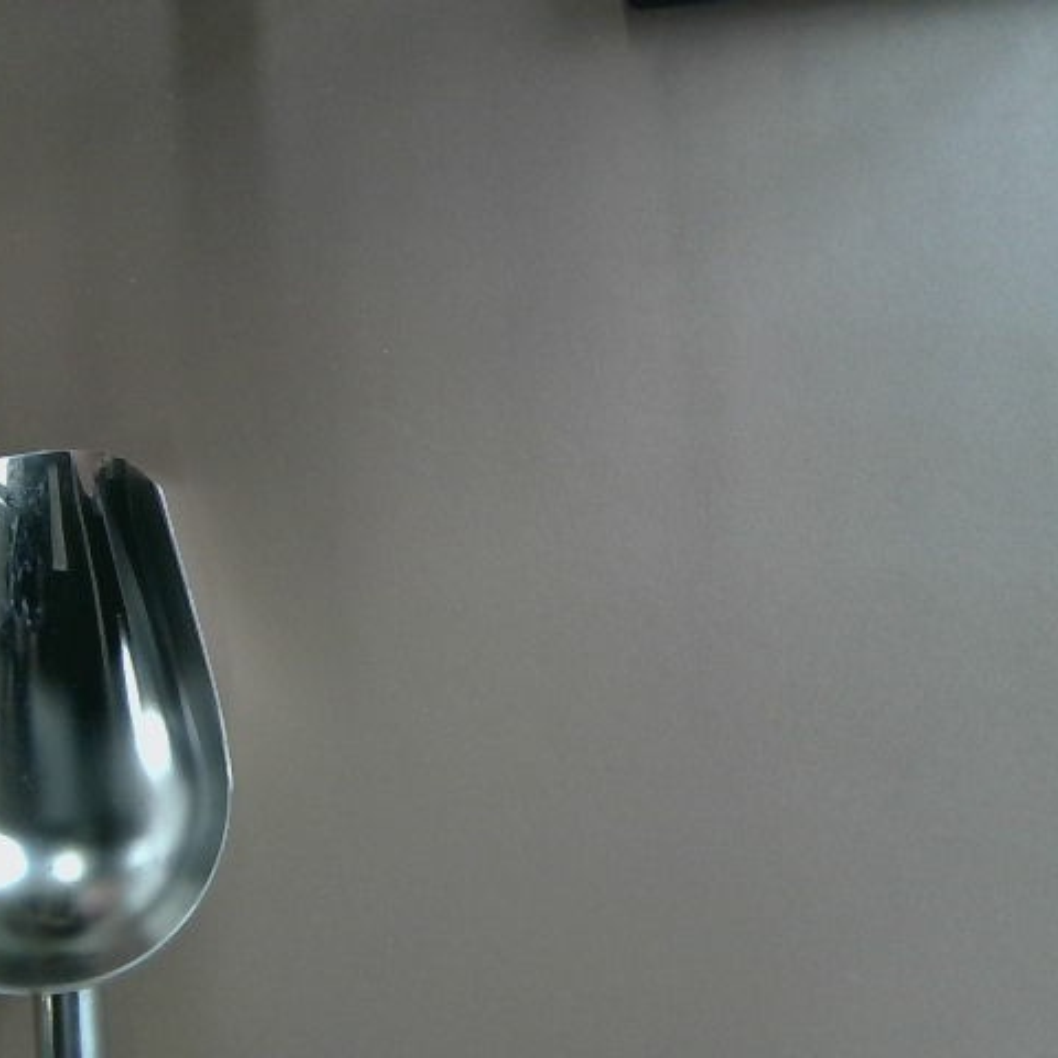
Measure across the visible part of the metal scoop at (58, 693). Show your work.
True size ≈ 15.1 cm
Edges: (23, 992), (87, 456)
Apparent size = √((87 − 23)² + (992 − 456)²) = 540 px
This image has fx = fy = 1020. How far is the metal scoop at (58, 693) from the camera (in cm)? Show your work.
Distance from the camera = focal length × true size / apparent size = 1020 × 15.1 / 540 = 28.5 cm
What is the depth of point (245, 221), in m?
0.312
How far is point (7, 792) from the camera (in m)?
0.287
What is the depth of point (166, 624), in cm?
29.9
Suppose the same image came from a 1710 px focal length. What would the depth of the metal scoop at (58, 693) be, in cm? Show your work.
Distance from the camera = focal length × true size / apparent size = 1710 × 15.1 / 540 = 47.8 cm
